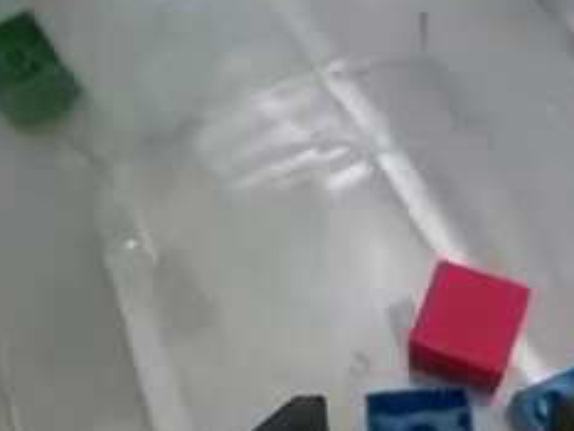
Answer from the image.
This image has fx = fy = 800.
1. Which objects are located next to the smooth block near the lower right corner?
Two blue pieces are located next to the red block.
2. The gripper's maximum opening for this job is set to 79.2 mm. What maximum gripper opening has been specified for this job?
The specified maximum gripper opening is 79.2 mm.
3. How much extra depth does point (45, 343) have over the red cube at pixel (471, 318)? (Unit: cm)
5.3cm.
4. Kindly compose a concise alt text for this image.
Colourful toy-like blocks rest on a glossy, translucent surface viewed from a close-range camera.
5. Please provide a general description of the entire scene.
The photograph looks into what appears to be a clear or pale plastic surface or container with glossy reflections and raised ridges. A smooth red block and parts of two blue pieces are at the lower right, while a green brick is at the upper left. A dark, angular shape intrudes at the bottom edge.
